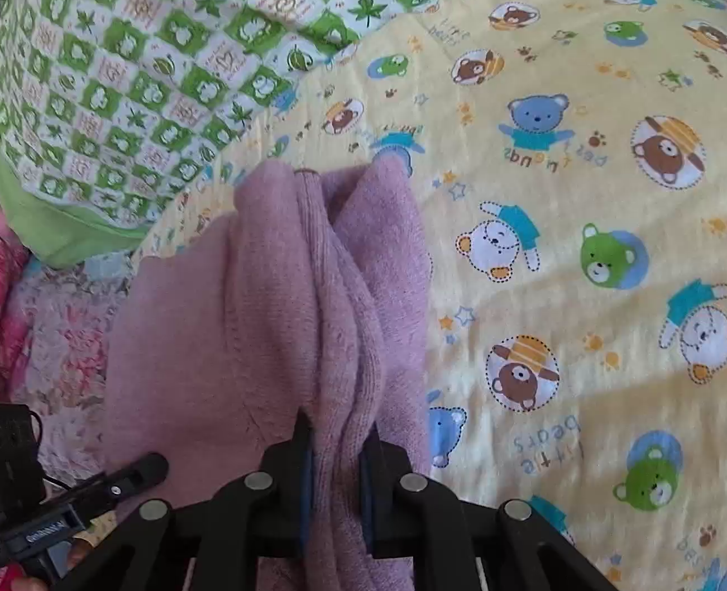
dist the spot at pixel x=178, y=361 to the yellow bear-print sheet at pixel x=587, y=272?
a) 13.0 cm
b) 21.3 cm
b
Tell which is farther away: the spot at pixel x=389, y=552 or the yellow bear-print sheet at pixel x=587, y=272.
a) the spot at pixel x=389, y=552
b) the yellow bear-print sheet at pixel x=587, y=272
b
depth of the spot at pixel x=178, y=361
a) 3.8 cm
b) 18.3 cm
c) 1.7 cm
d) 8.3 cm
b
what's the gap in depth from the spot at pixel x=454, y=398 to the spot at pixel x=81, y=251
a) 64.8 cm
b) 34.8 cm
b
